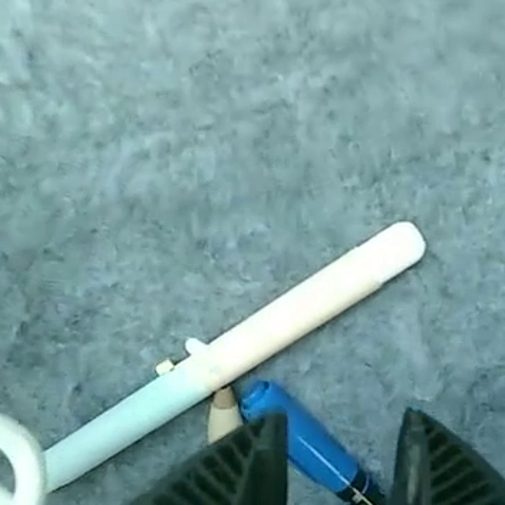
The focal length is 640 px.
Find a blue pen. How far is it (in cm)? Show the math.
Pixel: (326, 466)
Opposite edges: (319, 483), (348, 451)
Size in the image = √((348 - 319)² + (483 - 451)²) = 43 px
Physical size ≈ 1.3 cm
Distance from the camera = focal length × physical size / size in the image = 640 × 1.3 / 43 = 19.3 cm
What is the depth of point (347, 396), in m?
0.189
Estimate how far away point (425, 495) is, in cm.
10.3
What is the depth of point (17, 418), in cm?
19.5
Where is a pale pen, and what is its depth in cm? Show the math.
Pixel: (290, 312)
Opposite edges: (219, 336), (242, 373)
Size in the image = √((242 - 219)² + (373 - 336)²) = 44 px
Physical size ≈ 1.2 cm
Distance from the camera = focal length × physical size / size in the image = 640 × 1.2 / 44 = 17.5 cm
